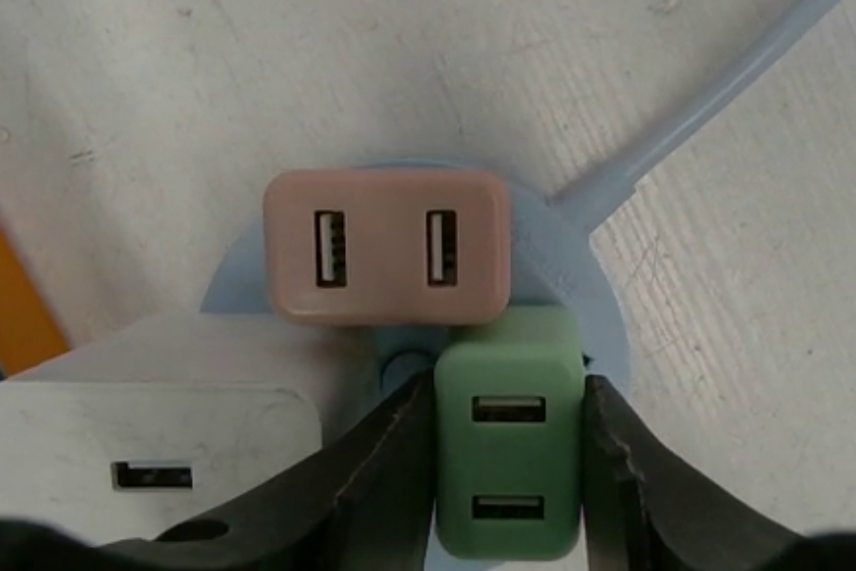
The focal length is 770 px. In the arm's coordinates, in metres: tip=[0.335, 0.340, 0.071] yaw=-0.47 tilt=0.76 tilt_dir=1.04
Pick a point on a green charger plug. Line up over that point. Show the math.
Green charger plug: pixel (509, 415)
Going straight down, the gripper lands at: (509, 393)
Gap right in the image ≈ 0.000 m
Gap up in the image ≈ 0.000 m
Image right, in the arm's axes = (cos(yaw), sin(yaw)) = (cos(-0.47), sin(-0.47)) = (0.892, -0.453)
Image up, in the arm's axes = (-sin(yaw), cos(yaw)) = (0.453, 0.892)
Move = gap right * image right + gap up * image up = 0.000 * (0.892, -0.453) + 0.000 * (0.453, 0.892) = (0.000, 0.000) m
New position = tip + move = (0.335, 0.340) + (0.000, 0.000) = (0.335, 0.340) m
Distance to move = sqrt(0.000^2 + 0.000^2) = 0.000 m
Lined up already (within 0.02 m)? 0.000 < 0.02, so yes
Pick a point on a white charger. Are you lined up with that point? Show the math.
White charger: pixel (146, 450)
Going straight down, the gripper lands at: (509, 393)
Gap right in the image ≈ -0.059 m
Gap up in the image ≈ -0.003 m
Image right, in the arm's axes = (cos(yaw), sin(yaw)) = (cos(-0.47), sin(-0.47)) = (0.892, -0.453)
Image up, in the arm's axes = (-sin(yaw), cos(yaw)) = (0.453, 0.892)
Move = gap right * image right + gap up * image up = -0.059 * (0.892, -0.453) + (-0.003) * (0.453, 0.892) = (-0.054, 0.024) m
New position = tip + move = (0.335, 0.340) + (-0.054, 0.024) = (0.281, 0.364) m
Distance to move = sqrt((-0.054)^2 + 0.024^2) = 0.059 m
Lined up (within 0.02 m)? 0.059 >= 0.02, so no
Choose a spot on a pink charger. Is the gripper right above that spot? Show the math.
Pink charger: pixel (387, 246)
Going straight down, the gripper lands at: (509, 393)
Gap right in the image ≈ -0.020 m
Gap up in the image ≈ 0.029 m
Image right, in the arm's axes = (cos(yaw), sin(yaw)) = (cos(-0.47), sin(-0.47)) = (0.892, -0.453)
Image up, in the arm's axes = (-sin(yaw), cos(yaw)) = (0.453, 0.892)
Move = gap right * image right + gap up * image up = -0.020 * (0.892, -0.453) + 0.029 * (0.453, 0.892) = (-0.005, 0.035) m
New position = tip + move = (0.335, 0.340) + (-0.005, 0.035) = (0.330, 0.375) m
Distance to move = sqrt((-0.005)^2 + 0.035^2) = 0.035 m
Lined up (within 0.02 m)? 0.035 >= 0.02, so no
